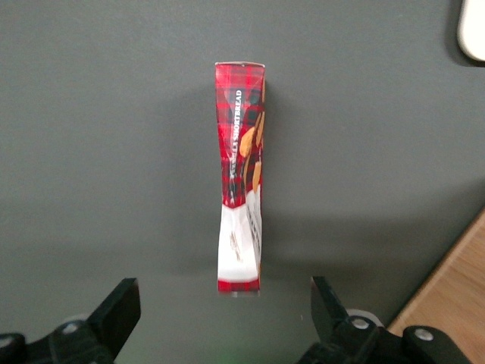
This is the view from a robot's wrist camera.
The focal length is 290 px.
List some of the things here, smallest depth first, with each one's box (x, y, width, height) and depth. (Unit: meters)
- red shortbread box: [215, 62, 50, 230]; 0.236 m
- brown wooden board: [389, 210, 96, 154]; 0.334 m

